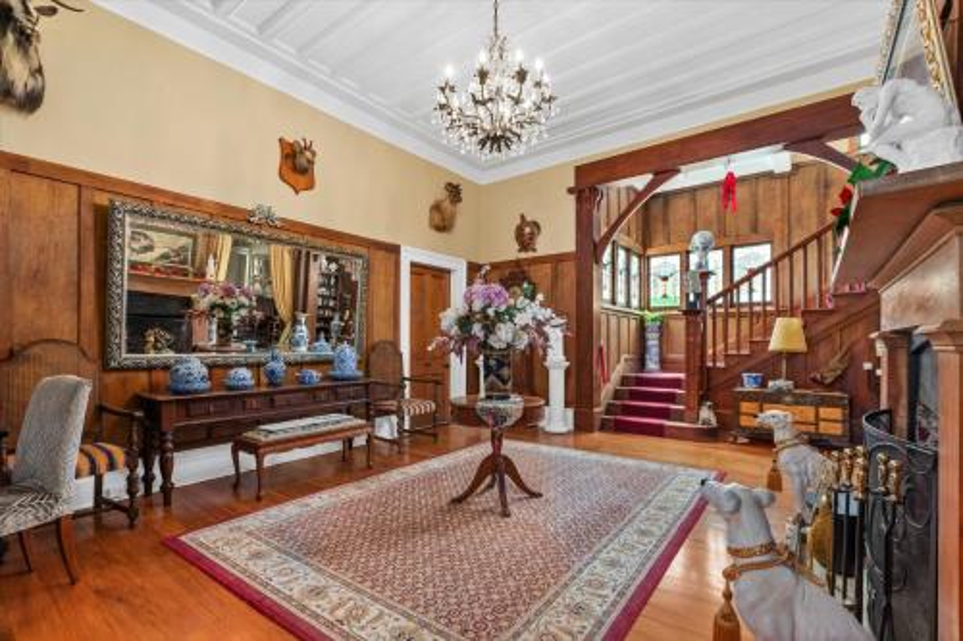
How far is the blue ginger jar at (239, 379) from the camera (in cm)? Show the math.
Endpoints: (223, 381), (254, 381)
Actual size ≈ 25.4 cm
Size in pixels = 254 - 223 = 31 px
Focal length ≈ 450 px
Distance from the camera = focal length * actual size / size in pixels = 450 * 25.4 / 31 = 368.7 cm
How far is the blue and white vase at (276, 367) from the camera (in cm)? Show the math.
Endpoints: (275, 348), (275, 386)
Actual size ≈ 33.9 cm
Size in pixels = 386 - 348 = 38 px
Distance from the camera = focal length * actual size / size in pixels = 450 * 33.9 / 38 = 401.4 cm
